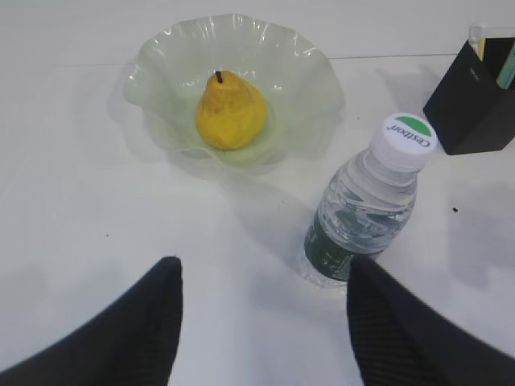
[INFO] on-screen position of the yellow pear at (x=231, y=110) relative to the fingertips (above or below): Above.
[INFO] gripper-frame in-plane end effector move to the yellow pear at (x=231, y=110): 3cm to the left, 0cm up.
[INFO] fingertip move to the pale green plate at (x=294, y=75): 4cm to the right, 2cm up, 37cm forward.
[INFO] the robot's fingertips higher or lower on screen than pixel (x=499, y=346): Higher.
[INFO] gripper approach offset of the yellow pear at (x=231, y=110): 27cm.
